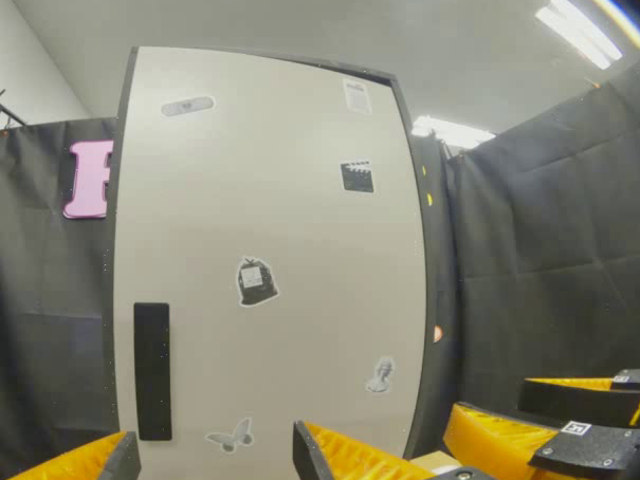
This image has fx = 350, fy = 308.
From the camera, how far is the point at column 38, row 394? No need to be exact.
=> Roughly 63cm from the viewpoint.
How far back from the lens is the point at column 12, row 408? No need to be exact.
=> Roughly 57cm from the viewpoint.
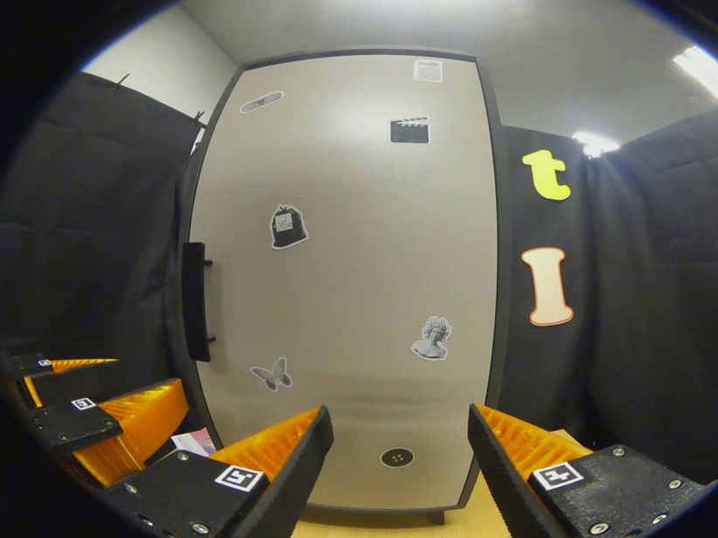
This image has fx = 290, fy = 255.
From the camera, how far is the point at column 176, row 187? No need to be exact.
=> Roughly 99cm from the viewpoint.
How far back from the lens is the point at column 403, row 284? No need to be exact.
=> Roughly 28cm from the viewpoint.
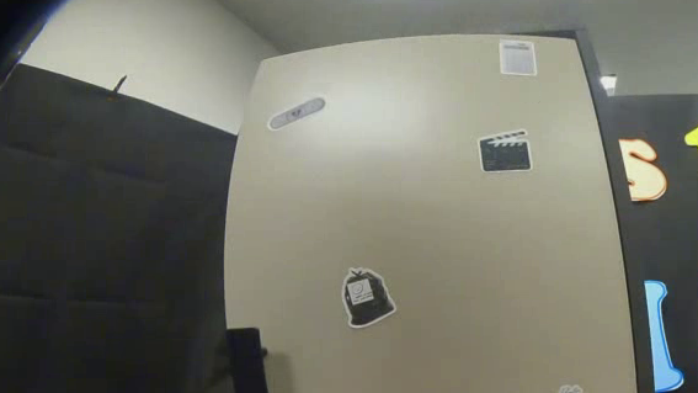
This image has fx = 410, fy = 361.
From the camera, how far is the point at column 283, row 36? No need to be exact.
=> Roughly 209cm from the viewpoint.
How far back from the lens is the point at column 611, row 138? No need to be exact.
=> Roughly 32cm from the viewpoint.
